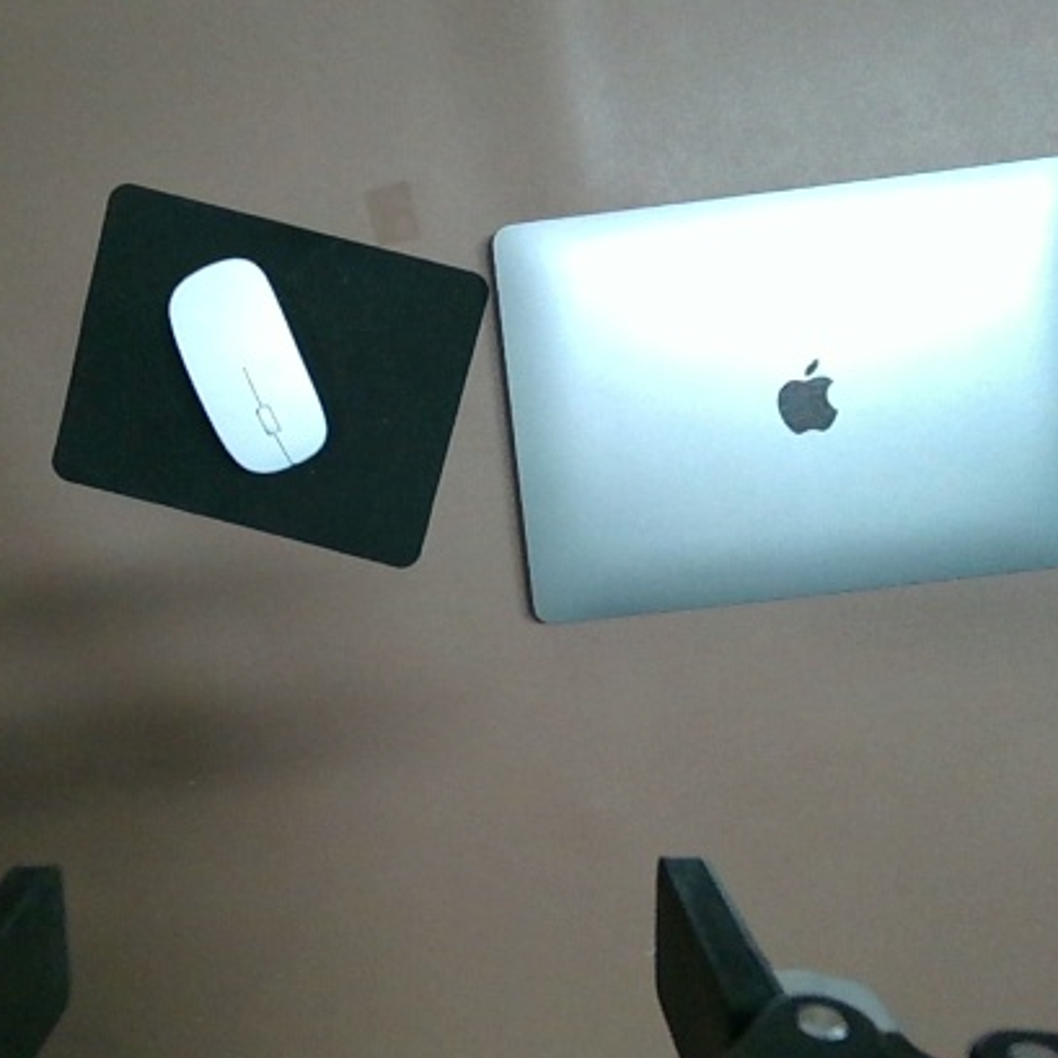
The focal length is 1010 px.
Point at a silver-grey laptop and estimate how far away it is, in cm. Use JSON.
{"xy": [798, 391], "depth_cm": 51.7}
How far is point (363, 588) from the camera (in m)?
0.547
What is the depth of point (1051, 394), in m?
0.512
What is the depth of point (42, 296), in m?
0.532
